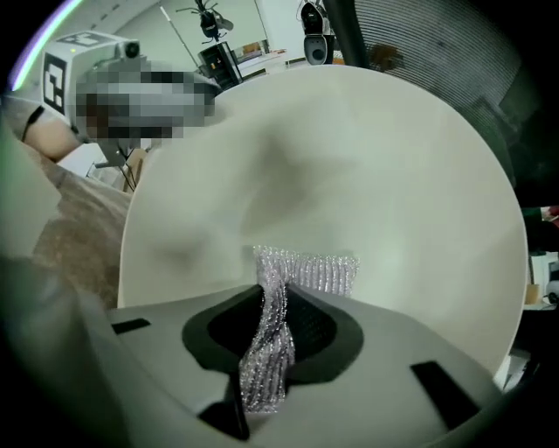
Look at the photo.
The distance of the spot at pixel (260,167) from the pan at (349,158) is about 9 cm.
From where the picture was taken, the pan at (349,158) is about 12 cm away.
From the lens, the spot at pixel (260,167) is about 11 cm away.
